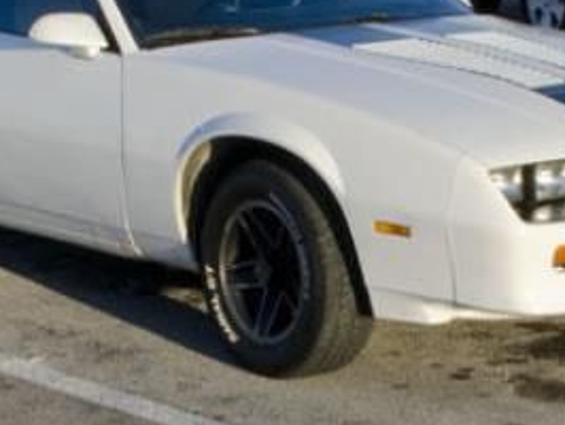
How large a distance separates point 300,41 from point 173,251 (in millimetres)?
814

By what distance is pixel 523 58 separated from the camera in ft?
22.8

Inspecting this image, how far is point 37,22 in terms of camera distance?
282 inches

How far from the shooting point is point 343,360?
21.3 feet

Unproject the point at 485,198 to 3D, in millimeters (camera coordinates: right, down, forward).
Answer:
(576, -39, 6019)

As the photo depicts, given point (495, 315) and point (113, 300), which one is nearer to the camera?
point (495, 315)

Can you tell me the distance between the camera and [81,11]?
727 centimetres

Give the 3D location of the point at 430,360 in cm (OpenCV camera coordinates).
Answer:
(48, 48, 686)

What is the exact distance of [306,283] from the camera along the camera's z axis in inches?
250

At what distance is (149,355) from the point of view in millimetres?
6913

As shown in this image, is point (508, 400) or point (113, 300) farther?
point (113, 300)

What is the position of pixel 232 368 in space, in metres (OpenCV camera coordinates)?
(-0.16, 0.49, 6.74)

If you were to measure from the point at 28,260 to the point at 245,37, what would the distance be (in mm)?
1627

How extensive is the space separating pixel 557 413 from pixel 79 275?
235 centimetres

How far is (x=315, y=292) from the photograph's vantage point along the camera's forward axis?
633 centimetres

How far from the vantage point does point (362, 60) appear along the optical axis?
6730mm

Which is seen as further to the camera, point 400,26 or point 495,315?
point 400,26

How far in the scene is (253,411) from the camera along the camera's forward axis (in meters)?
6.29

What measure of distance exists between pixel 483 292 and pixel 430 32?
1446mm

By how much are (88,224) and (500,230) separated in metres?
1.71

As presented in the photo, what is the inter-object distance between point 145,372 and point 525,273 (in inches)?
53.7
